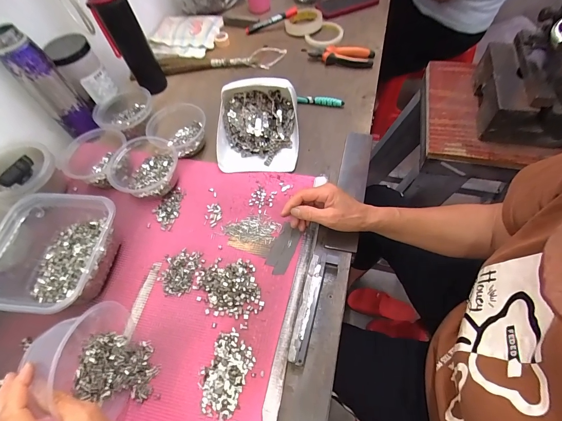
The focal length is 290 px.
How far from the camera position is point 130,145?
20.79 inches

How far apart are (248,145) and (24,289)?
0.431 metres

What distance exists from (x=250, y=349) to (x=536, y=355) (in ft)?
0.981

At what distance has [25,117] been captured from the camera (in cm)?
55.2

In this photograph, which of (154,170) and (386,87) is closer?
(154,170)

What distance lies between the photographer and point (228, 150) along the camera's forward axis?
0.565 m

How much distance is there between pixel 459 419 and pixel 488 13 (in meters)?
1.203

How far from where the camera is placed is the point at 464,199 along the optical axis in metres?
1.133

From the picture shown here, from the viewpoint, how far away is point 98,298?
442 mm

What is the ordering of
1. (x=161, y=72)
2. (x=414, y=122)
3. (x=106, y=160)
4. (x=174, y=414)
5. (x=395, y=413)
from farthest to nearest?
(x=414, y=122) → (x=161, y=72) → (x=106, y=160) → (x=395, y=413) → (x=174, y=414)

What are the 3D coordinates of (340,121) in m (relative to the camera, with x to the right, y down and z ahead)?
(0.121, -0.181, 0.595)

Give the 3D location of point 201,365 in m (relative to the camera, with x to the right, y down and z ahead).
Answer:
(-0.106, 0.205, 0.385)

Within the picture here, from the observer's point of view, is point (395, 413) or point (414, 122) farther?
point (414, 122)

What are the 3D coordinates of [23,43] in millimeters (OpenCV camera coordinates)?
(-426, -276, 481)

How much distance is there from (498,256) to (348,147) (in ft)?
0.986

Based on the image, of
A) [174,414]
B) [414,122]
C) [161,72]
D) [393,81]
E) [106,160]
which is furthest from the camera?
[393,81]

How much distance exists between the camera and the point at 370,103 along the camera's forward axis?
2.022 feet

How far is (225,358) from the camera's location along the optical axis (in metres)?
0.383

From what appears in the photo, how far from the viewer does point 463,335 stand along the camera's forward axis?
33.6 centimetres

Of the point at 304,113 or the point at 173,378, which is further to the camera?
the point at 304,113

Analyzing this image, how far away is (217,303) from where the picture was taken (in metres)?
0.419

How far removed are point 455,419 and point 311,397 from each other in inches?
6.40

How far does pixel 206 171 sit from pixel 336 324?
13.71 inches
